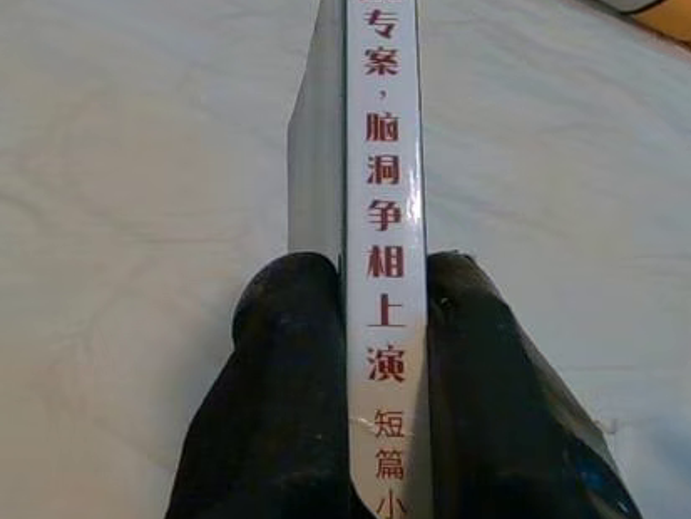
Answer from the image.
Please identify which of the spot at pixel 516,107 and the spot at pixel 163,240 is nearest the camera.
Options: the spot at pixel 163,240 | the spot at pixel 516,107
the spot at pixel 163,240
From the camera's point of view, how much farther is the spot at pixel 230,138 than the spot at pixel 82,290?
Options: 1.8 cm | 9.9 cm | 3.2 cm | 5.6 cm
9.9 cm
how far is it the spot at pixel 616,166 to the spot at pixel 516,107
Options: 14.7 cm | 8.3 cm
8.3 cm
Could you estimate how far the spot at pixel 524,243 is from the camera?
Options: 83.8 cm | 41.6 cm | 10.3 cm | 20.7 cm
41.6 cm
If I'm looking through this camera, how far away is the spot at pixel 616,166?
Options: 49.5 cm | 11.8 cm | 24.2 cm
49.5 cm
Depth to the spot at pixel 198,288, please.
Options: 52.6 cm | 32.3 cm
32.3 cm
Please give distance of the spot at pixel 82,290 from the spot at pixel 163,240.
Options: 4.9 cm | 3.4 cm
4.9 cm
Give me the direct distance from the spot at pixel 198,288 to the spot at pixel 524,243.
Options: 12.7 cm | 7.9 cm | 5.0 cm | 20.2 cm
20.2 cm
